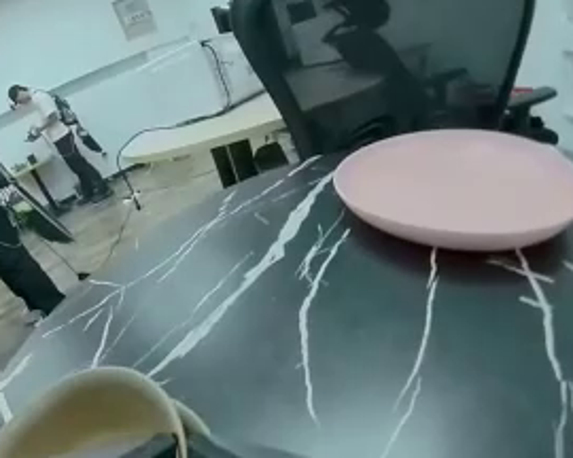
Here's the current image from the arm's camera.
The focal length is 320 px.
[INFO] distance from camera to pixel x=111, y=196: 3.40 m
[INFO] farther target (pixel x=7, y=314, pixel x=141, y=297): Pixel x=7, y=314
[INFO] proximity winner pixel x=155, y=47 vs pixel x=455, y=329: Pixel x=455, y=329
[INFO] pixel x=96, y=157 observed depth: 3.74 m
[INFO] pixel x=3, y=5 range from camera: 2.57 m
